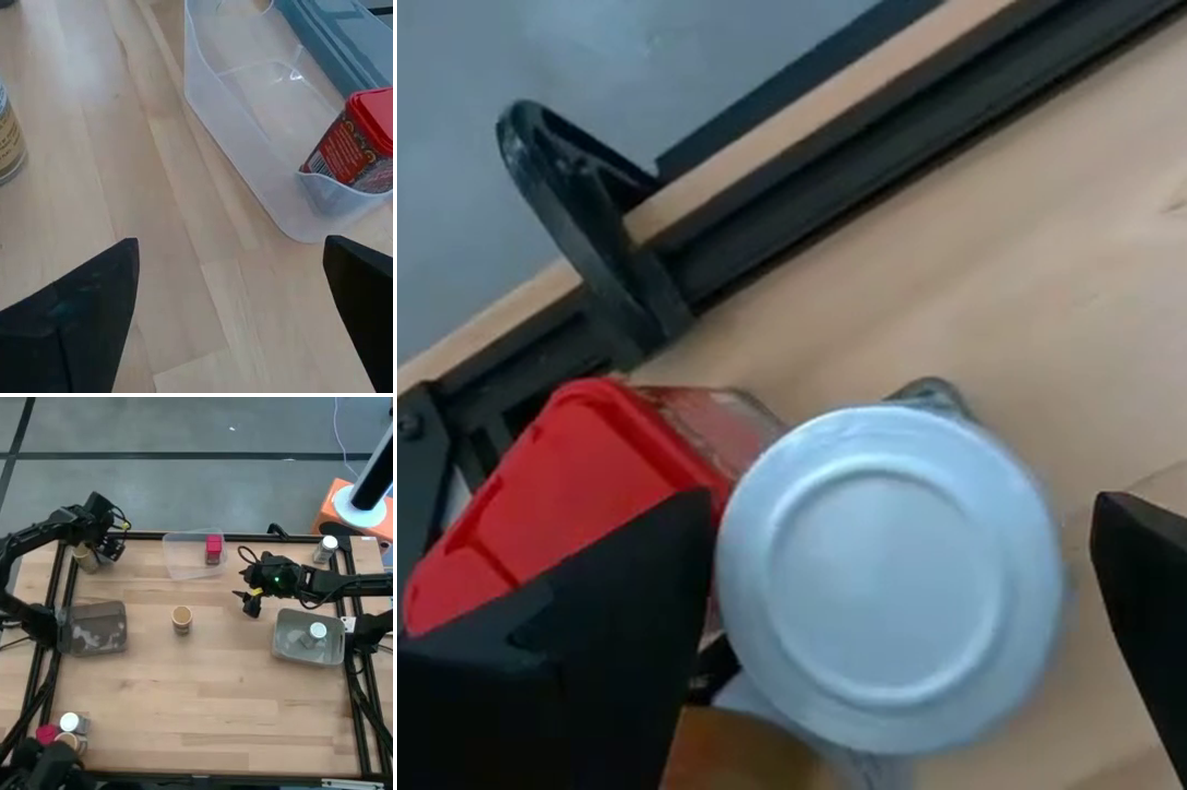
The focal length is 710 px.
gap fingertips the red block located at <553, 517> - 60 millimetres
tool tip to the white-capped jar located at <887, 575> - 22 millimetres
